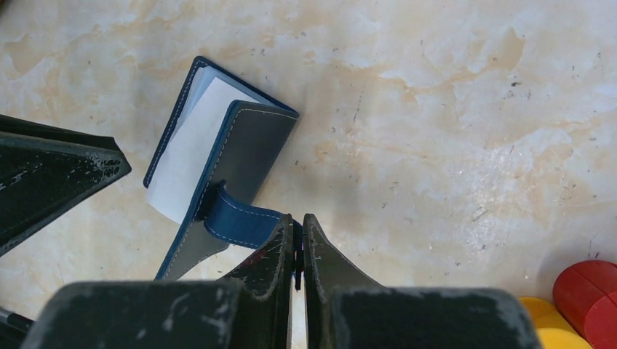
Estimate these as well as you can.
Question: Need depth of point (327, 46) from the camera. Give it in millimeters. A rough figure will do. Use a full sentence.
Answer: Seen from the camera, point (327, 46) lies at a depth of 188 millimetres.

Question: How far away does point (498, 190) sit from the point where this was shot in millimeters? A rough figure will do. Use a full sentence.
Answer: Point (498, 190) lies at roughly 174 millimetres from the camera.

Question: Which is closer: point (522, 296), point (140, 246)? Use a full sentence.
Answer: Comparing how far point (522, 296) and point (140, 246) are from the camera, the nearer is point (522, 296).

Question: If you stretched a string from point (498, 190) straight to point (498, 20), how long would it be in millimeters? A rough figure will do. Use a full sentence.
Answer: The real-world distance between point (498, 190) and point (498, 20) is approximately 90 millimetres.

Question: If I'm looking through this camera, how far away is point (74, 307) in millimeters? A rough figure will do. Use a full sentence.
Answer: Along the camera's viewing axis, point (74, 307) is 31 millimetres out.

